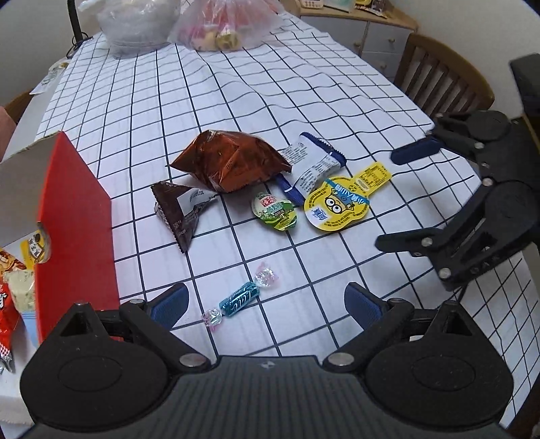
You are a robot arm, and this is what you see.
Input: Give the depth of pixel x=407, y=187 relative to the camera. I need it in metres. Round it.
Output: 0.26
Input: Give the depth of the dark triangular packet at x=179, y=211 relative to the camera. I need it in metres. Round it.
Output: 0.20
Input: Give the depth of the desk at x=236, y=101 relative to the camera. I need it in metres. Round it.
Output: 0.32
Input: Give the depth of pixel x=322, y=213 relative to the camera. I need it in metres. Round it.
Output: 0.23
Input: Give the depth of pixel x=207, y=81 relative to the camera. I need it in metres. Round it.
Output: 0.35
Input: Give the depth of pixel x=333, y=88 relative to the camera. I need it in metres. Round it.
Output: 0.35
